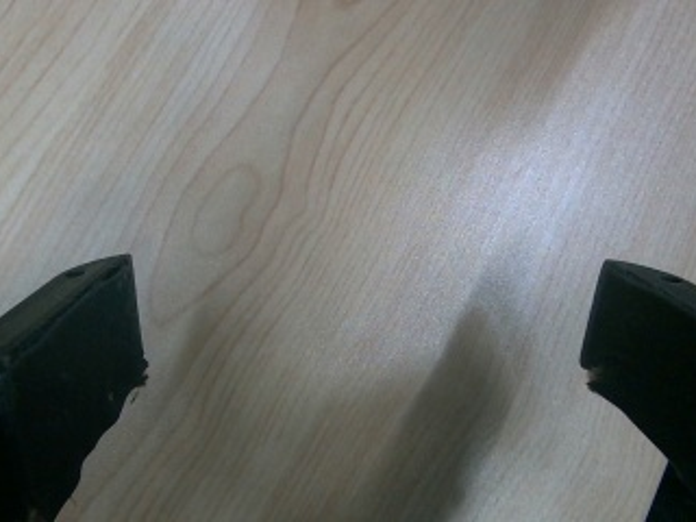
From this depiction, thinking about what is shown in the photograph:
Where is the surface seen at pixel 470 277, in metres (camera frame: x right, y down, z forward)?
(0.031, 0.004, 0.121)

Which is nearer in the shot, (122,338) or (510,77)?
(122,338)

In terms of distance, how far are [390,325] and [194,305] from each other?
0.048 meters

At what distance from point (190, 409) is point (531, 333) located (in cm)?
8.5

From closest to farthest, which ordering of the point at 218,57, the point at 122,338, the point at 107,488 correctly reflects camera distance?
the point at 122,338, the point at 107,488, the point at 218,57

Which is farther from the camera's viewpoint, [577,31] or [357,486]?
[577,31]

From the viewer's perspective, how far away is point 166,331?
0.111 m

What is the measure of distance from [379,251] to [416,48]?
0.189 feet

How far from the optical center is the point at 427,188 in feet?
0.407

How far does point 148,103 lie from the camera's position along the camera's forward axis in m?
0.120

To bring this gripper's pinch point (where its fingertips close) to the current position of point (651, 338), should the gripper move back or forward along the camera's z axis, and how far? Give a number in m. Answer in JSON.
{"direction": "back", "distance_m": 0.034}

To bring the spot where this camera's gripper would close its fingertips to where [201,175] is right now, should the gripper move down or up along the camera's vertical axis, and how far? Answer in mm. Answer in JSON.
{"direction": "up", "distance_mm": 30}

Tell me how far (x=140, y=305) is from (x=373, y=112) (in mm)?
77

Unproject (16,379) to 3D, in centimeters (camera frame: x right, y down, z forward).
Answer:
(-4.2, 1.5, 5.7)

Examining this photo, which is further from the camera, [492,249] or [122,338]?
[492,249]

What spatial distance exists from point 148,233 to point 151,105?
3.5 centimetres

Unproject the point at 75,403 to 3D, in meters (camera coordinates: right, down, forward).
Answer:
(-0.041, 0.022, 0.069)

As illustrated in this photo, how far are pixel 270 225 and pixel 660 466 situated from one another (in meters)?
0.111

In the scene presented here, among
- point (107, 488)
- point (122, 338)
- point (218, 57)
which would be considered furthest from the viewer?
point (218, 57)

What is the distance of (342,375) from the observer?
4.47 inches

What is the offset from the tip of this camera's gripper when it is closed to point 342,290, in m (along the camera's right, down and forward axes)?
(-0.004, 0.000, 0.003)

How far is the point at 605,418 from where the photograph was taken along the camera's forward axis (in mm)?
118

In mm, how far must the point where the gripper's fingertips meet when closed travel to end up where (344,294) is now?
4

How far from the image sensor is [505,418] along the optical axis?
116mm

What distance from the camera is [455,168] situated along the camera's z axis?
0.126 metres

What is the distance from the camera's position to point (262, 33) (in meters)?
0.127

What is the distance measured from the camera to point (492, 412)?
11.6cm
